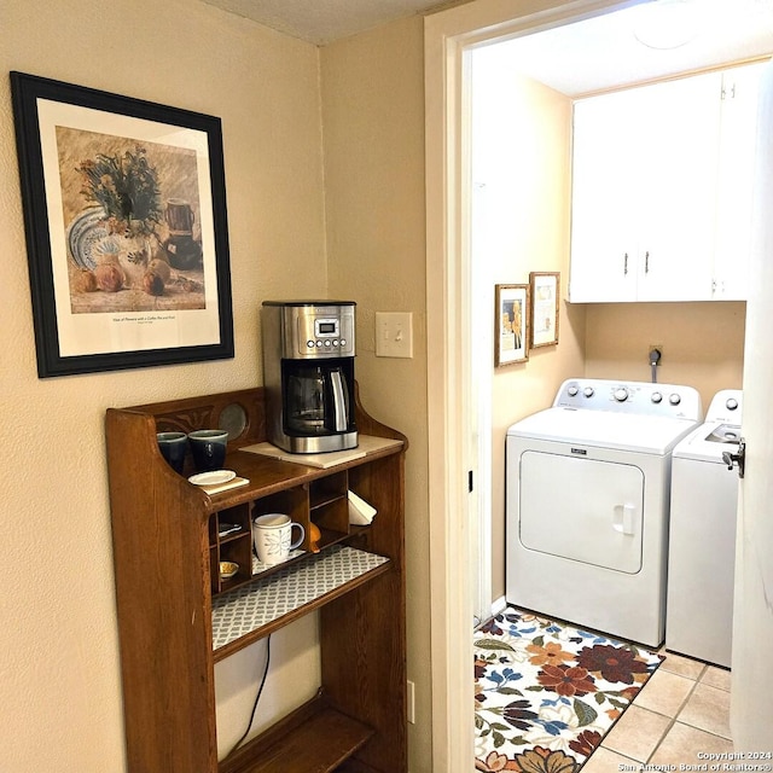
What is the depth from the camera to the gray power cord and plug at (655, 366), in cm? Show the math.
Edge pixels: (655, 347), (655, 383)
True size parallel to the image plane ≈ 18.2 cm
Apparent size = 383 - 347 = 36 px
Focal length ≈ 660 px
Distance from the camera = focal length · true size / apparent size = 660 · 18.2 / 36 = 333.7 cm
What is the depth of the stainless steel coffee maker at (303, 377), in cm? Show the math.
Edge pixels: (308, 301), (310, 454)
True size parallel to the image plane ≈ 38.3 cm
Apparent size = √((310 - 308)² + (454 - 301)²) = 153 px
Distance from the camera = focal length · true size / apparent size = 660 · 38.3 / 153 = 165.2 cm
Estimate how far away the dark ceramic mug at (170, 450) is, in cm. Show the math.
Edge pixels: (178, 431), (178, 473)
True size parallel to the image plane ≈ 9.1 cm
Apparent size = 473 - 431 = 42 px
Distance from the camera = focal length · true size / apparent size = 660 · 9.1 / 42 = 143.0 cm
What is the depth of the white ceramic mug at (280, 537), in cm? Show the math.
Edge pixels: (273, 513), (273, 566)
True size parallel to the image plane ≈ 12.1 cm
Apparent size = 566 - 513 = 53 px
Distance from the camera = focal length · true size / apparent size = 660 · 12.1 / 53 = 150.7 cm
